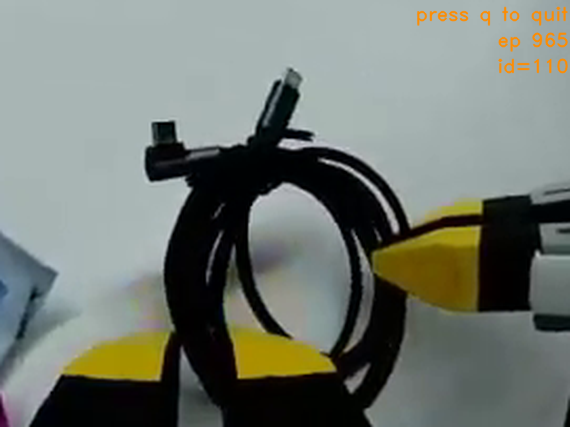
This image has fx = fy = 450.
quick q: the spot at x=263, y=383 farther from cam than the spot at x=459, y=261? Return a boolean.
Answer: false
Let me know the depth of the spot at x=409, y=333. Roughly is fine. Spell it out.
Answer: twenty centimetres
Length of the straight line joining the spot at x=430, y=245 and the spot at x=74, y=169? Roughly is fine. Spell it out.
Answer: fourteen centimetres
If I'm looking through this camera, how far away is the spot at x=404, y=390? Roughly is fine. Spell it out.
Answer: eighteen centimetres
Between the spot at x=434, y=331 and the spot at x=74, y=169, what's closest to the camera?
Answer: the spot at x=74, y=169
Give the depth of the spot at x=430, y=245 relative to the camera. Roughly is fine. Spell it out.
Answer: sixteen centimetres
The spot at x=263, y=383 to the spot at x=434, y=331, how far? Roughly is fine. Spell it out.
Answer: fifteen centimetres
